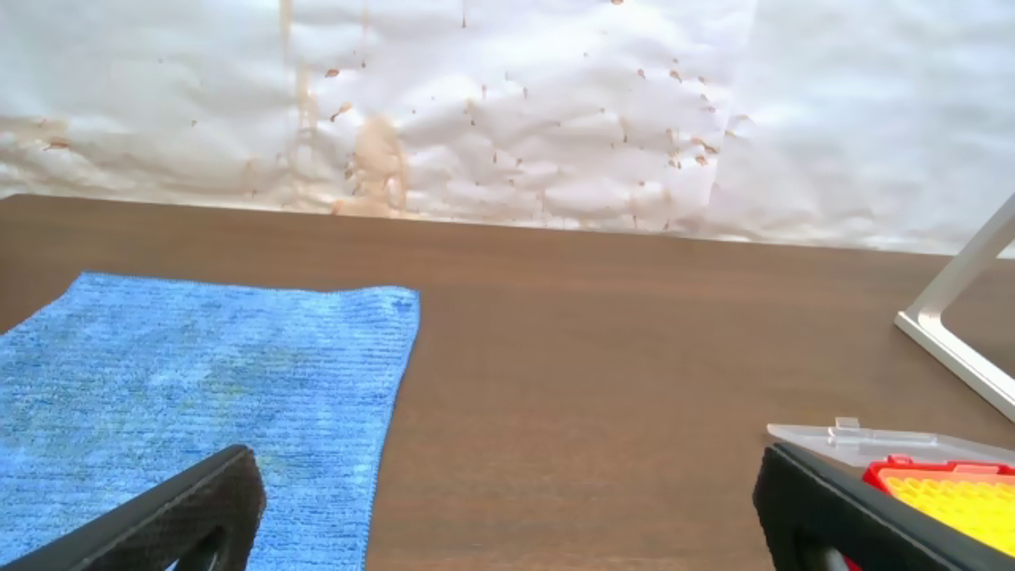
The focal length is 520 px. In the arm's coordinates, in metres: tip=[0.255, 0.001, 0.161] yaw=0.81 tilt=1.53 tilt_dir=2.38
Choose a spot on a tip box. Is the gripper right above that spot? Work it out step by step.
Tip box: at (936, 486)
Where the gripper would land: below the picture
Gap right in the picture ~ 0.217 m
Gap up in the picture ~ 0.116 m
Picture right, in the arm's axes = (cos(yaw), sin(yaw)) = (cos(0.81), sin(0.81)) = (0.689, 0.724)
Picture up, in the arm's axes = (-sin(yaw), cos(yaw)) = (-0.724, 0.689)
Move = gap right * picture right + gap up * picture up = 0.217 * (0.689, 0.724) + 0.116 * (-0.724, 0.689) = (0.066, 0.237) m
Target = tip + move = (0.255, 0.001) + (0.066, 0.237) = (0.321, 0.238) m
Length of the move = sqrt(0.066**2 + 0.237**2) = 0.246 m
Lined up (within 0.02 m)? 0.246 >= 0.02, so no
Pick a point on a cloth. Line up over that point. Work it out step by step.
Cloth: at (175, 395)
Where the gripper would land: below the picture
Gap right in the picture ~ -0.210 m
Gap up in the picture ~ 0.177 m
Picture right, in the arm's axes = (cos(yaw), sin(yaw)) = (cos(0.81), sin(0.81)) = (0.689, 0.724)
Picture up, in the arm's axes = (-sin(yaw), cos(yaw)) = (-0.724, 0.689)
Move = gap right * picture right + gap up * picture up = -0.210 * (0.689, 0.724) + 0.177 * (-0.724, 0.689) = (-0.273, -0.030) m
Target = tip + move = (0.255, 0.001) + (-0.273, -0.030) = (-0.018, -0.029) m
Length of the move = sqrt((-0.273)**2 + (-0.030)**2) = 0.275 m
Lined up to begin with (within 0.02 m)? 0.275 >= 0.02, so no
